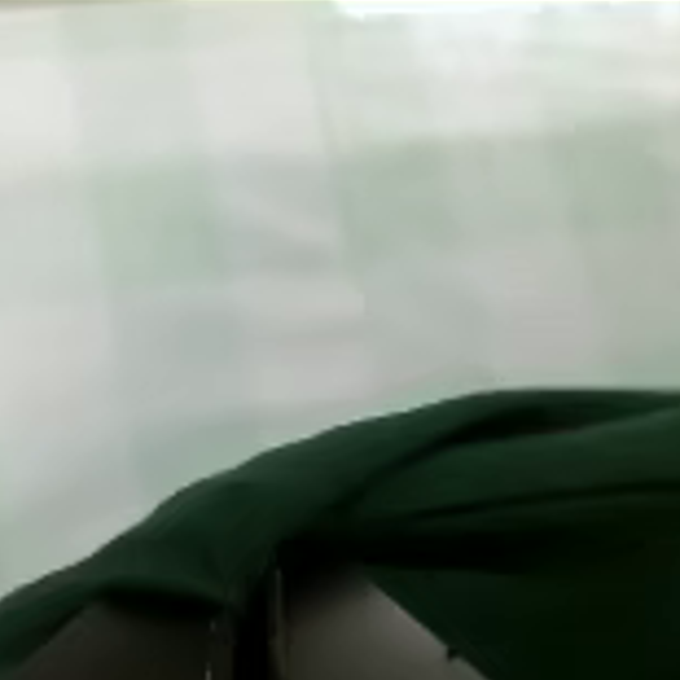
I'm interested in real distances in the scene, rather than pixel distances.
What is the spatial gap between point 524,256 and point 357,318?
61mm

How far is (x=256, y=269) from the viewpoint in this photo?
1.069ft

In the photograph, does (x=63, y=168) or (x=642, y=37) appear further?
(x=642, y=37)

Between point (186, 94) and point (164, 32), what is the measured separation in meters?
0.023

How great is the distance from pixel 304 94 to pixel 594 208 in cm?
10.4

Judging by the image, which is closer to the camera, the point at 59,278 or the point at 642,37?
the point at 59,278

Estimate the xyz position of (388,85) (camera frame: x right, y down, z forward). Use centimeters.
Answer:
(1.6, -8.5, 35.7)

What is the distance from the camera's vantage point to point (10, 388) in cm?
29.6

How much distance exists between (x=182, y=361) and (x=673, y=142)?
0.190 metres

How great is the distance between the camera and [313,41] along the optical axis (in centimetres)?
35.6

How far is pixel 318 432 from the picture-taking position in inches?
12.40

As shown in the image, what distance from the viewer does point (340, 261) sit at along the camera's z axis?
13.13 inches

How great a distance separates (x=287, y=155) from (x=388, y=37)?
5.9cm

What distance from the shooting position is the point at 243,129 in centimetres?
34.0

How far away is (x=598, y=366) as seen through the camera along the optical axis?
34.3 centimetres

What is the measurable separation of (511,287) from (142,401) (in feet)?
0.408

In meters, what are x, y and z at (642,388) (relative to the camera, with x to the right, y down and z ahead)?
(0.096, 0.016, 0.345)

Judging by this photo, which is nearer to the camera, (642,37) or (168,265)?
(168,265)

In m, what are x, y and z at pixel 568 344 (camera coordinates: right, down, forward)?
(0.073, 0.002, 0.343)

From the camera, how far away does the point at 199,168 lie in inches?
13.06

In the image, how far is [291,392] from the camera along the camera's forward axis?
0.316 m
